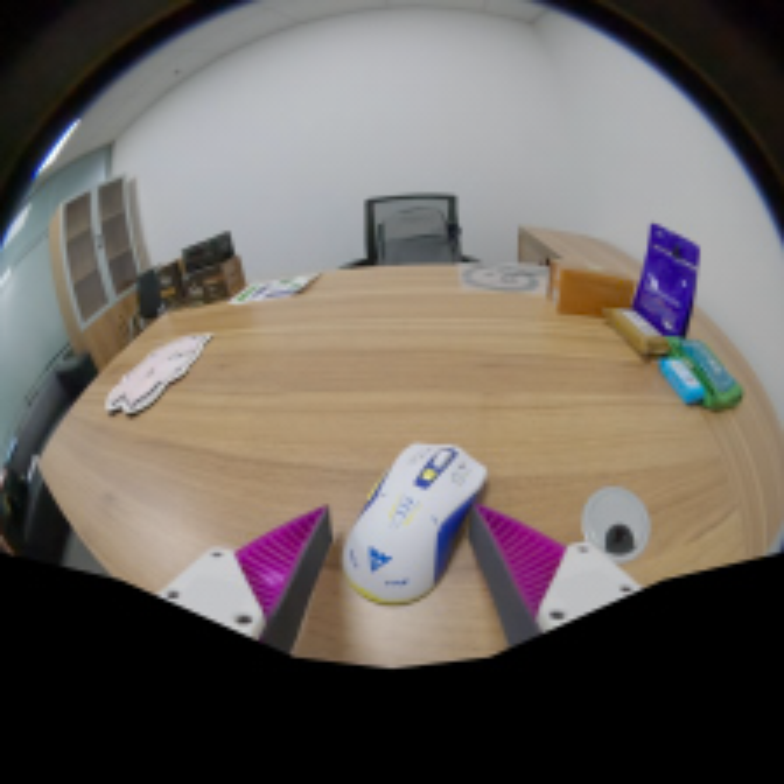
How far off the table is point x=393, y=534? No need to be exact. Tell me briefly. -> Measured up from the table, point x=393, y=534 is at 0.04 metres.
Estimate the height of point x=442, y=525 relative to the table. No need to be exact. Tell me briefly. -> Relative to the table, the height of point x=442, y=525 is 0.03 metres.
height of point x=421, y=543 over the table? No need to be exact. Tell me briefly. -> Relative to the table, the height of point x=421, y=543 is 0.03 metres.
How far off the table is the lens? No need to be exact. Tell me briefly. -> The camera is 0.19 metres above the table.
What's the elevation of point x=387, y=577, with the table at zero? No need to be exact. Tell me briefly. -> Measured up from the table, point x=387, y=577 is at 0.02 metres.
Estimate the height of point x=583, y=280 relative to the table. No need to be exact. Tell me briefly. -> Measured up from the table, point x=583, y=280 is at 0.06 metres.
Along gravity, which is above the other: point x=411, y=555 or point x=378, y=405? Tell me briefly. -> The one that's higher is point x=411, y=555.
